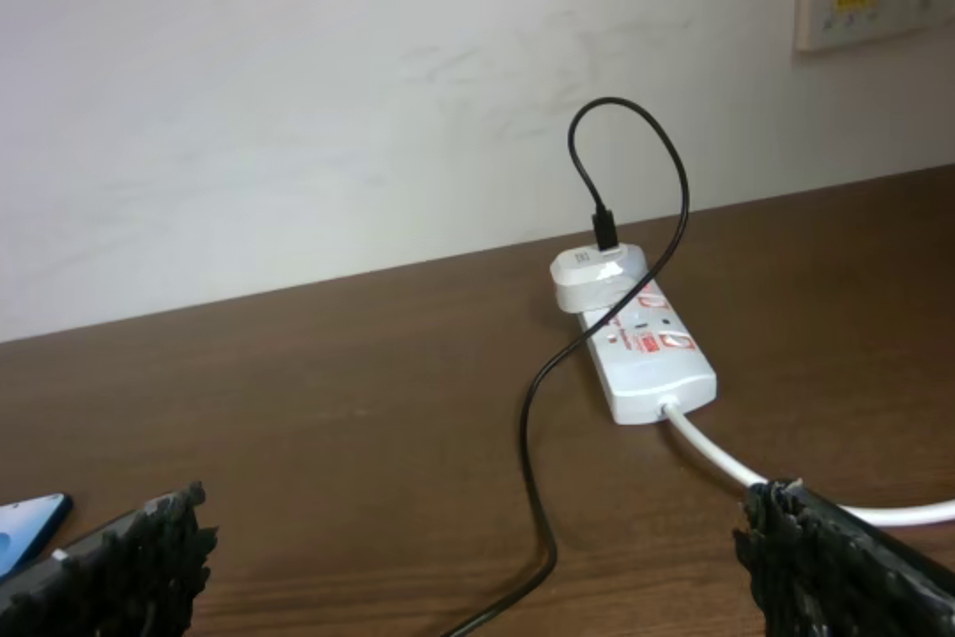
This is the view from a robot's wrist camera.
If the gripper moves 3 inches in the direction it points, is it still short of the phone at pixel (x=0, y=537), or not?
Yes
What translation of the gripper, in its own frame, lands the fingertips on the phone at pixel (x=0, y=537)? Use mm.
Left: 303 millimetres / down: 205 millimetres / forward: 195 millimetres
